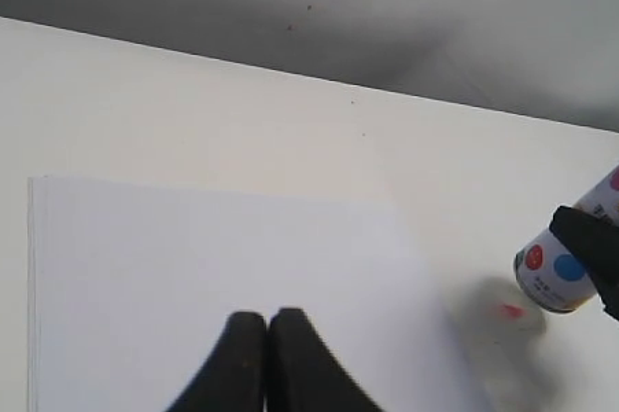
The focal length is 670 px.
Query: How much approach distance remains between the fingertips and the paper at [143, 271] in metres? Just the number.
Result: 0.300
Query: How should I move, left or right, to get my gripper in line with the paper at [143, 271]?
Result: left
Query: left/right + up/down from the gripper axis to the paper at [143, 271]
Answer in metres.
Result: left: 0.080, then down: 0.124
